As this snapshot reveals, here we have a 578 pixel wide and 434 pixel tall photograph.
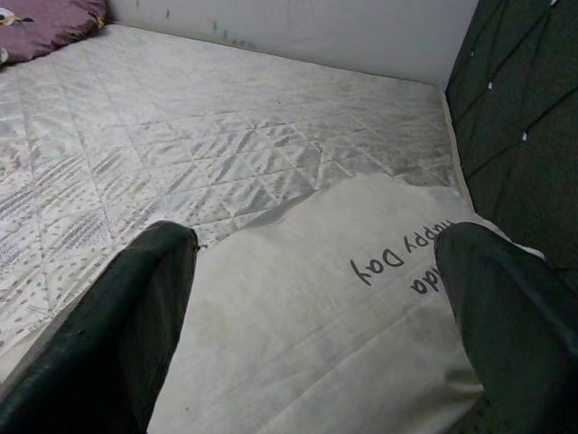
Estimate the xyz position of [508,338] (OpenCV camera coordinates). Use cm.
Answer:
(4.3, 2.5, 7.2)

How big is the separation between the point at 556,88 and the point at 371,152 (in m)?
0.376

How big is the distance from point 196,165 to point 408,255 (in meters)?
0.492

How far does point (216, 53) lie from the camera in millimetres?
1195

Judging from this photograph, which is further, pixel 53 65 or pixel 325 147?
pixel 53 65

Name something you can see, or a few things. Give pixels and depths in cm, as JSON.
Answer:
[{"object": "pillow", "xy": [325, 307], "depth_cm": 31.4}]

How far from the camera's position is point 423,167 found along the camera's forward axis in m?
0.807

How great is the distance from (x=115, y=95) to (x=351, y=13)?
28.56 inches

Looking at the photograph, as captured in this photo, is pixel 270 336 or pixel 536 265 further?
pixel 270 336

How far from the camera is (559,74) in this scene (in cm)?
51.1

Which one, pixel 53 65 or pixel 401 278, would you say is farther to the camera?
pixel 53 65

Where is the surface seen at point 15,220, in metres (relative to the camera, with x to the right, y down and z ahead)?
(-0.427, 0.012, 0.573)

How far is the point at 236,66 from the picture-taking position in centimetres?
113.4

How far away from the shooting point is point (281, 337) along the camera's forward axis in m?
0.292

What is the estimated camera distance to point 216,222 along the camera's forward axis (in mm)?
616

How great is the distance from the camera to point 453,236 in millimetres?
97

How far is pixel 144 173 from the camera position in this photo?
2.277 feet

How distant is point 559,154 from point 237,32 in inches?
42.70
